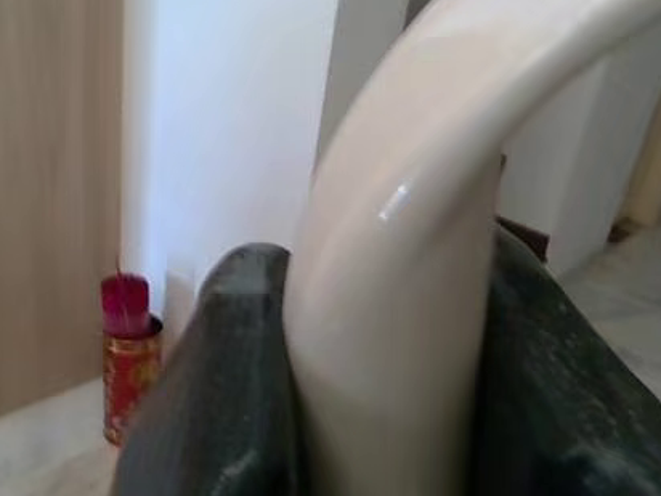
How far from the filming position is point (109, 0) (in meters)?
1.06

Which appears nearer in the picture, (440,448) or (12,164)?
(440,448)

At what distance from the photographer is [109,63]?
1095mm

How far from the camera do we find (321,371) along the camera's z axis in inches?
2.47

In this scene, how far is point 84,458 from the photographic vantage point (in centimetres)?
108.9

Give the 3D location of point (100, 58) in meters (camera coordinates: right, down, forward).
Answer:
(-0.393, -0.324, 1.076)

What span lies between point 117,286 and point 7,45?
1.336ft

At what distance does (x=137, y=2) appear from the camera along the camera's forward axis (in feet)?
3.44

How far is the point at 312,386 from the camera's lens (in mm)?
64

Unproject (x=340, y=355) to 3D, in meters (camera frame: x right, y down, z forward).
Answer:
(0.001, 0.010, 0.061)

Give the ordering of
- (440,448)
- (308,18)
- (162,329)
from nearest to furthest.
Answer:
1. (440,448)
2. (308,18)
3. (162,329)

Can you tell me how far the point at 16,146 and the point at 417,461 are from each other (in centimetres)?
108.5

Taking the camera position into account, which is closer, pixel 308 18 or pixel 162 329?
pixel 308 18

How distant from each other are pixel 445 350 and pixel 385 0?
859 millimetres

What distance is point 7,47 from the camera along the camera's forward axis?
94.3cm

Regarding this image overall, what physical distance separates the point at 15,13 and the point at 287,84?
1.435 ft

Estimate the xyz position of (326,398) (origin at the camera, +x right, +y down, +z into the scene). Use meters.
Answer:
(0.000, 0.015, 0.064)

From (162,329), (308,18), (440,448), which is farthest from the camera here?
(162,329)

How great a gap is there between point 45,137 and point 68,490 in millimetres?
585

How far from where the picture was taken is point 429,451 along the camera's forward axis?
6.7cm

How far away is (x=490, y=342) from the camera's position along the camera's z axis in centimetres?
6.5

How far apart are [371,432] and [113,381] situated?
3.606 feet
